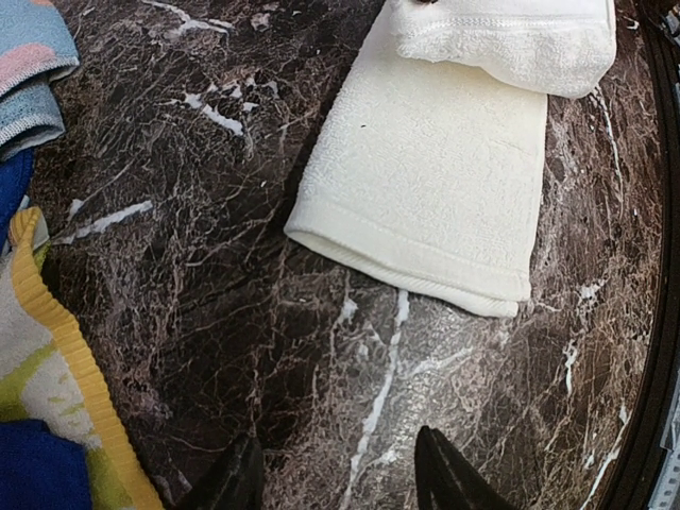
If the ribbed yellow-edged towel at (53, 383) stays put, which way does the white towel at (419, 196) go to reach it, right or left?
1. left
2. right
1
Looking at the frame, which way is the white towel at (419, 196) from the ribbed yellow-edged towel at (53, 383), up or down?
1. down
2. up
2
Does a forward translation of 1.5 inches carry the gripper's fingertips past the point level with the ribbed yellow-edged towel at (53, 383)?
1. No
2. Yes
2
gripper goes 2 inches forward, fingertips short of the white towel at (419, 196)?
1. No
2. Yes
2
